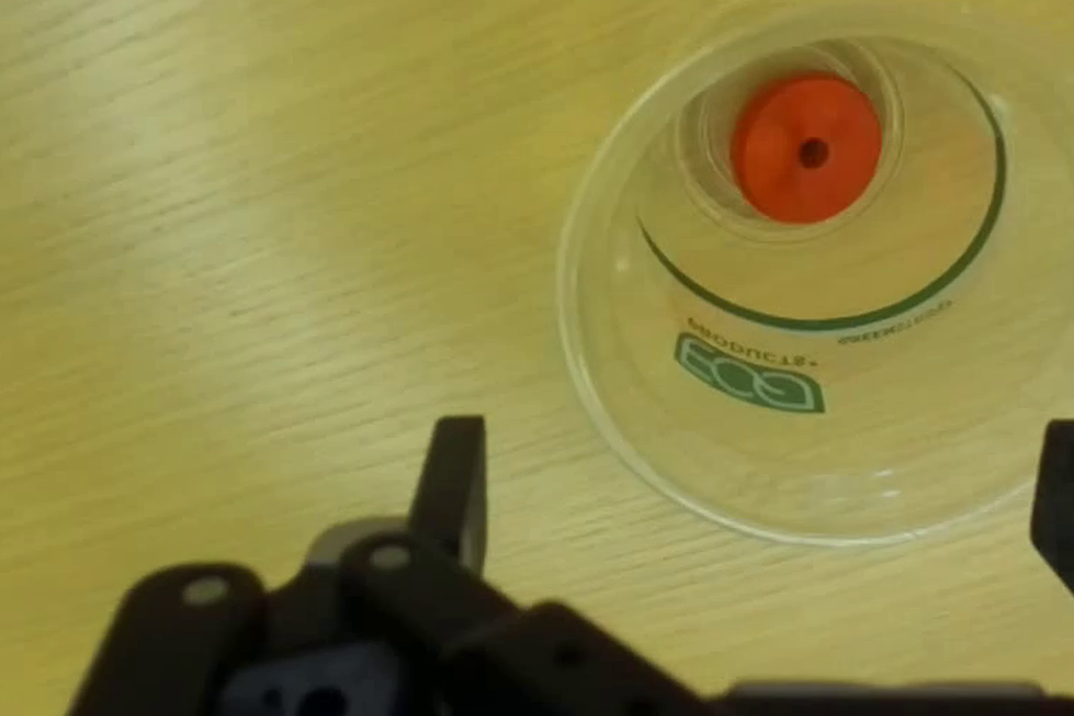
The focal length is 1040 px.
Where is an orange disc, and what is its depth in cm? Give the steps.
Pixel: (807, 127)
Edges: (731, 148), (881, 148)
Size in the image = 881 - 731 = 150 px
Real size: about 3.5 cm
Distance from the camera = focal length * real size / size in the image = 1040 * 3.5 / 150 = 24.3 cm
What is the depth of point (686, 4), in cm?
25.0
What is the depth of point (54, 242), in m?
0.291
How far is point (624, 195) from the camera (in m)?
0.272
